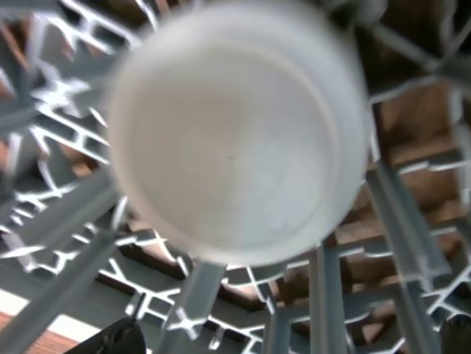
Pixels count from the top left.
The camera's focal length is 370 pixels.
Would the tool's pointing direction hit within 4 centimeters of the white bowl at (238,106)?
No
